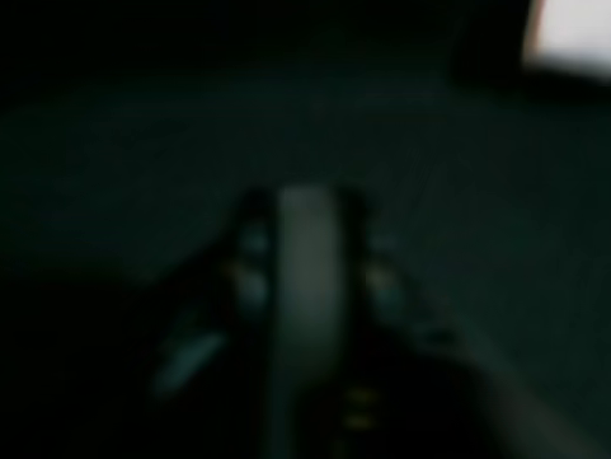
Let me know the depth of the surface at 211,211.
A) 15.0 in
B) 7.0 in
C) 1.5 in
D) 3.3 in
B
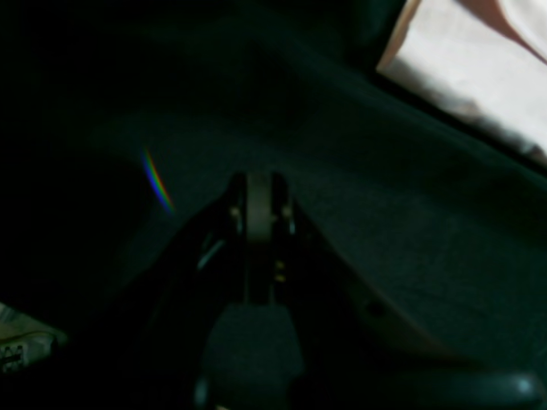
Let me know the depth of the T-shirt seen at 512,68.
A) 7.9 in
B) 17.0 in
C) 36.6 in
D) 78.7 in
A
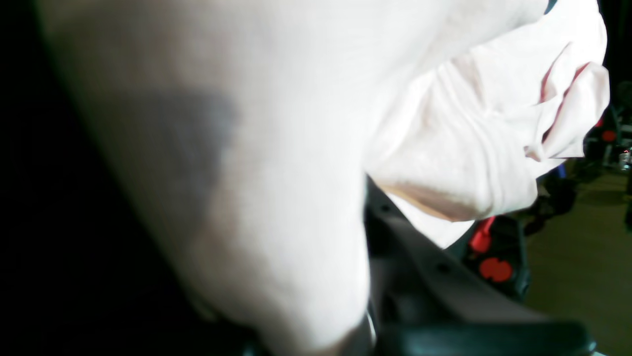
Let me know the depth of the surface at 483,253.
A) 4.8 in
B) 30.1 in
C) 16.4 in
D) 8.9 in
D
